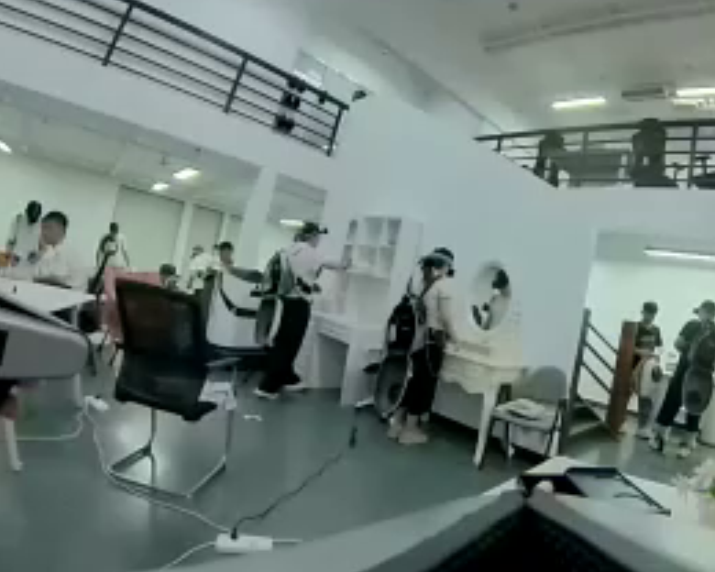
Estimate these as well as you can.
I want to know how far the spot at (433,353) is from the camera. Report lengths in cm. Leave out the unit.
323
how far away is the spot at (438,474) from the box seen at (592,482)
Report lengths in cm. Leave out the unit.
208
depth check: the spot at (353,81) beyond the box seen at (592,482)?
yes
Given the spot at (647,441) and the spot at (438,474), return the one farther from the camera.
spot at (647,441)
